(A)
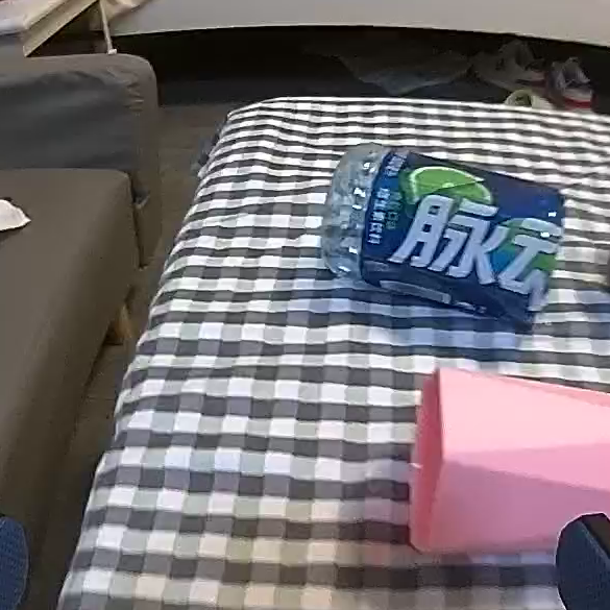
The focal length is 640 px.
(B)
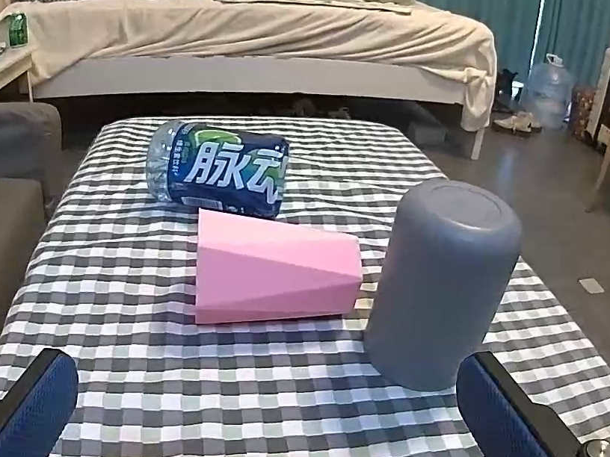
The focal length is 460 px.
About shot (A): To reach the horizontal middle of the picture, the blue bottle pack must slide left.
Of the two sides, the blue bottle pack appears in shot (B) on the left.
